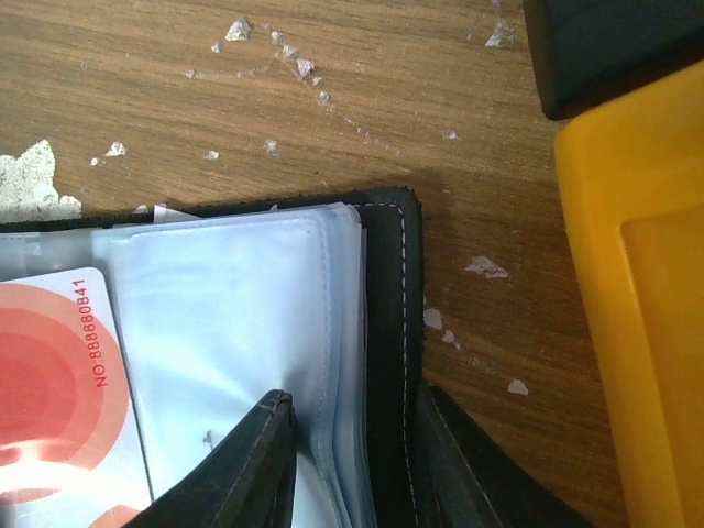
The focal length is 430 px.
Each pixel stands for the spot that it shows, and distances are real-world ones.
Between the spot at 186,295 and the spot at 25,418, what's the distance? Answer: roughly 51 mm
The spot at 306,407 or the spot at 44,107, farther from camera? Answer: the spot at 44,107
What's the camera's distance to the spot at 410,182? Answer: roughly 95 mm
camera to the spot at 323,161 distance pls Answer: roughly 99 mm
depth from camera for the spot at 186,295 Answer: roughly 99 mm
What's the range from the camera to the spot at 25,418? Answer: roughly 104 mm
